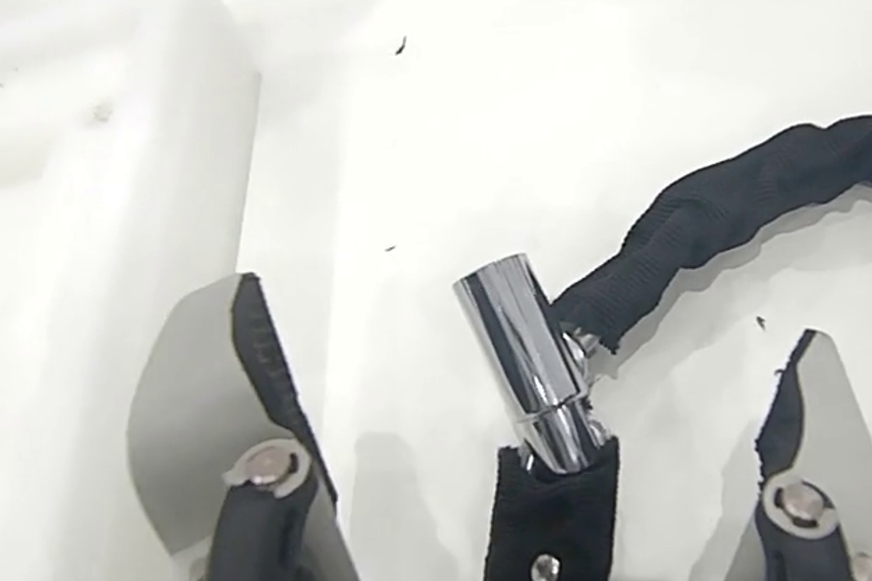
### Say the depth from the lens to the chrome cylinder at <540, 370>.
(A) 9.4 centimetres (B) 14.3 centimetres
B

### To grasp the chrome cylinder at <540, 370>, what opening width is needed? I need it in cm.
1.9 centimetres

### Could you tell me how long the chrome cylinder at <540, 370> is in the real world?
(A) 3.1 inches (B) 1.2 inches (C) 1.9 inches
C

